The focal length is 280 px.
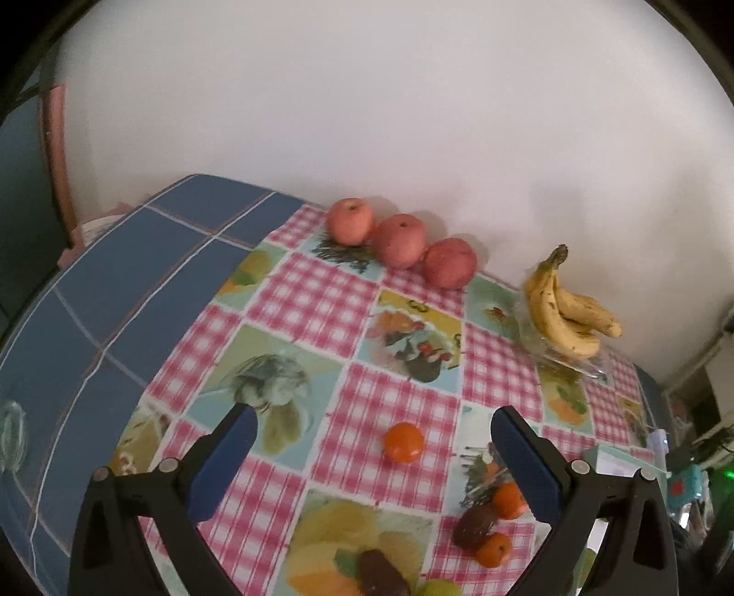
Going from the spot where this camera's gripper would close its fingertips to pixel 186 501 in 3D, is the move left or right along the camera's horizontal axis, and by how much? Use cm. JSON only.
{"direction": "left", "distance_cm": 4.8}

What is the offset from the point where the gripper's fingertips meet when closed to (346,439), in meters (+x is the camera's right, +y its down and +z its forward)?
(-0.022, 0.067, 0.099)

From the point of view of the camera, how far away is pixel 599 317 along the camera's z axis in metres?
0.319

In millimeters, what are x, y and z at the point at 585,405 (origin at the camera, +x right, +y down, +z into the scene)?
(322, 125, 323)

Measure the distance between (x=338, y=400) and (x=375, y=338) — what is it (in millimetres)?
82

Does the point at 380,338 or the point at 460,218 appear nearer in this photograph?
the point at 380,338

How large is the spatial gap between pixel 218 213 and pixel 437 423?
0.422 metres

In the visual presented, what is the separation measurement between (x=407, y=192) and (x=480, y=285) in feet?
0.613

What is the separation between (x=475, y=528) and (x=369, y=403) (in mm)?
152

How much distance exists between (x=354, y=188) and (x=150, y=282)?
1.088 feet

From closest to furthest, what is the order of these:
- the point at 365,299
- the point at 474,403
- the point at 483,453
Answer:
1. the point at 483,453
2. the point at 474,403
3. the point at 365,299

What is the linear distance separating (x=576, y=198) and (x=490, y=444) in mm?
378

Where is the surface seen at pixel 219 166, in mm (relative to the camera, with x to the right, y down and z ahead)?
(-295, -302, 424)

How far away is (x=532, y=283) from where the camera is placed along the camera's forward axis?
13.44 inches

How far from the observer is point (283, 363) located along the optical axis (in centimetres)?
25.6

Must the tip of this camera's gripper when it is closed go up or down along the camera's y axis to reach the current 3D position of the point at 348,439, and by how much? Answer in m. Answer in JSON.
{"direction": "down", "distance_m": 0.067}

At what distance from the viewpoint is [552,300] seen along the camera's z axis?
0.304 m

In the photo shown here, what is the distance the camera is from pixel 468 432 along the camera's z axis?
0.260 metres

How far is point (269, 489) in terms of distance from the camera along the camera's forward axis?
0.183 metres

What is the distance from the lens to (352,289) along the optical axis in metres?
0.337

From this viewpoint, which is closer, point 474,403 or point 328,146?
point 474,403

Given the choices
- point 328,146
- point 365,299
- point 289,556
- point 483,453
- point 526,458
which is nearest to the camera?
point 526,458

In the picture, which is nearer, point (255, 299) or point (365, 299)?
point (255, 299)

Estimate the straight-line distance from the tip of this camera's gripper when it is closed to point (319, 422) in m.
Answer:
0.123

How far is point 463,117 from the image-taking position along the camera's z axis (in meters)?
0.300

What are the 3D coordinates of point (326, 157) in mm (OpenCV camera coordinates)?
(-72, -263, 390)

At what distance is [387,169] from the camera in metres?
0.384
